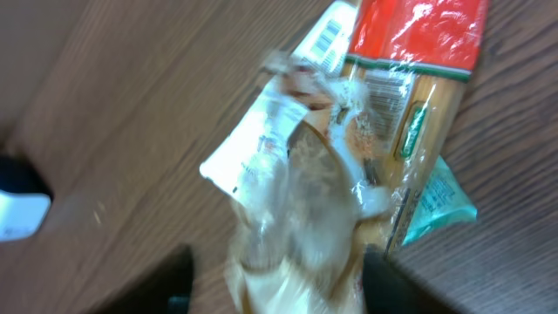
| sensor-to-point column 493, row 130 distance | 7.8 inches. |
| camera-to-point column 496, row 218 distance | 7.9 inches. |
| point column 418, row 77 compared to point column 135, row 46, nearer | Point column 418, row 77. |
